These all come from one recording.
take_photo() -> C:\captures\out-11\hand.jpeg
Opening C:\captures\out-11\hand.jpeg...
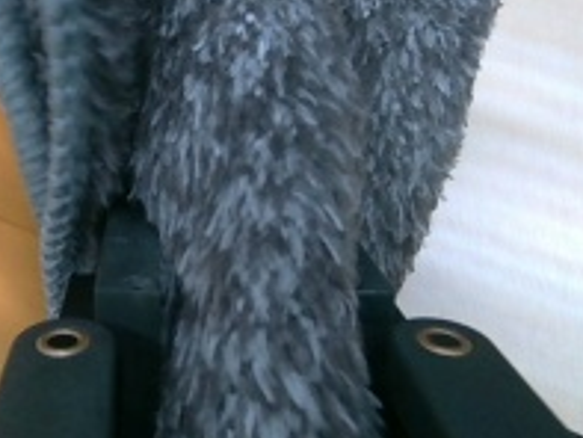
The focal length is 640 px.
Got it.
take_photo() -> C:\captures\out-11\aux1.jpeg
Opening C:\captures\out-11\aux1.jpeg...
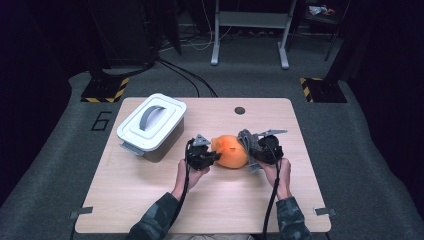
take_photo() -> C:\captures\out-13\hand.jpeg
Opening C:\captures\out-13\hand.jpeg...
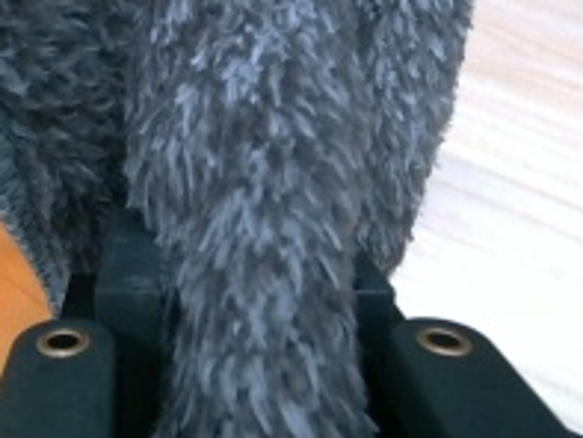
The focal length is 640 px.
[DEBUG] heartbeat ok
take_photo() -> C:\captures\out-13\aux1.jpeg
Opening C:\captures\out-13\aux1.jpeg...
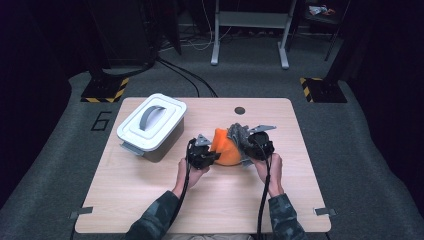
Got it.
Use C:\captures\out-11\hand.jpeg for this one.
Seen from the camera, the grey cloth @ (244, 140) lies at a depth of 7.7 cm.
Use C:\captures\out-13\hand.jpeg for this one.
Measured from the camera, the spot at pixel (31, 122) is 8.6 cm away.
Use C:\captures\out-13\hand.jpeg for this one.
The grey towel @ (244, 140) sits 7.6 cm from the camera.
